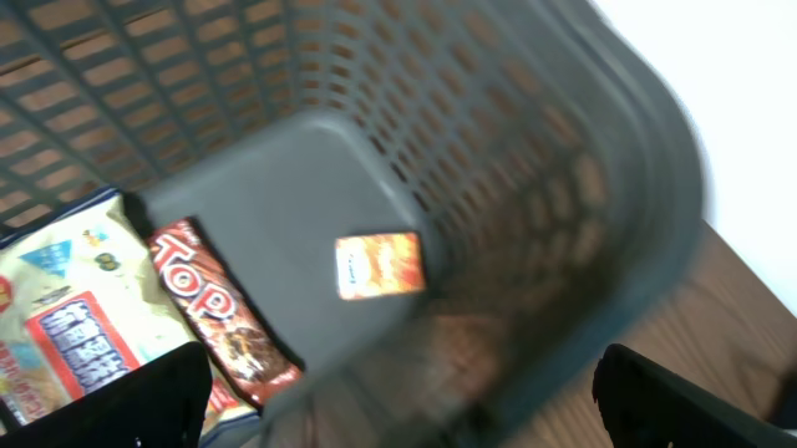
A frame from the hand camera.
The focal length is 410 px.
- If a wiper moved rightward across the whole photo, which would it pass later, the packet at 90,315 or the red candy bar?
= the red candy bar
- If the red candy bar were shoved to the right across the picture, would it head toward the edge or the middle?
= the middle
